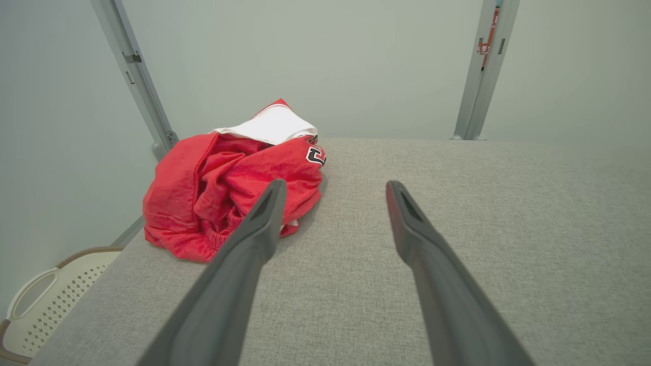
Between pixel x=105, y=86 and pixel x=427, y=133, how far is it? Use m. ~0.878 metres
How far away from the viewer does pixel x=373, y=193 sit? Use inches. ~12.5 inches
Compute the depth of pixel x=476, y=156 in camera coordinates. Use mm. ~383 millimetres
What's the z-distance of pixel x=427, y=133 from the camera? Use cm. ~73.9 centimetres
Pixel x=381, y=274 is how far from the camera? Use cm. ~22.7 centimetres
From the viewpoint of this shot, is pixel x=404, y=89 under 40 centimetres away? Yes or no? no
